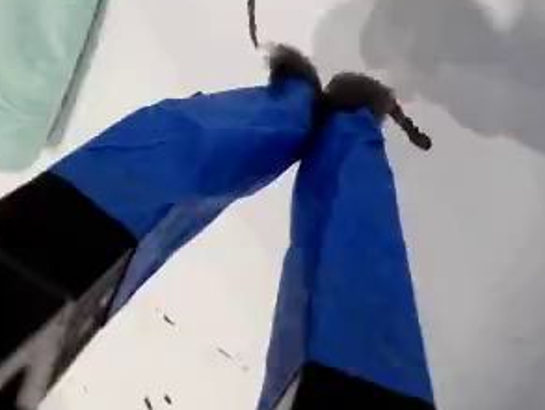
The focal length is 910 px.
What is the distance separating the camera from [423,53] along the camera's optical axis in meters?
0.163

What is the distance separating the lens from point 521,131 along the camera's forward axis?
6.09 inches

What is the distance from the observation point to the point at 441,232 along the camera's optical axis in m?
0.173

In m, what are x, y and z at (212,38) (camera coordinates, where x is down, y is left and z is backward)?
(-0.036, 0.013, -0.198)

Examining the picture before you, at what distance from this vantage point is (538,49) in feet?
0.485

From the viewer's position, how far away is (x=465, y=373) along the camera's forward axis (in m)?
0.179

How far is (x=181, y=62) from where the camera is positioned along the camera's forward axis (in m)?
0.208

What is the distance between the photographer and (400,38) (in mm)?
165

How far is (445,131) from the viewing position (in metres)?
0.165

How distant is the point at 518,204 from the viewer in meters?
0.160
